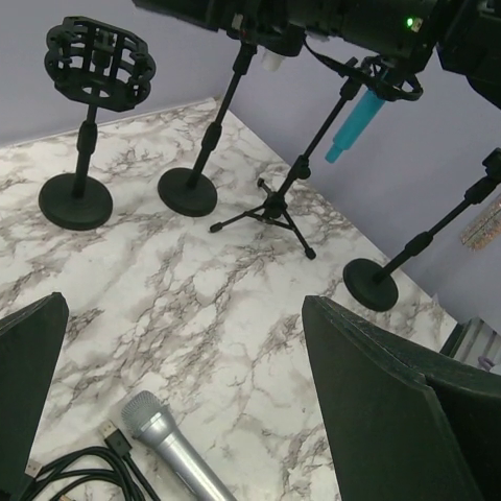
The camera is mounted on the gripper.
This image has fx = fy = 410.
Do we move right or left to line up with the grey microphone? Left
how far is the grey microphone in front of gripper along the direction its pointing 6.3 cm
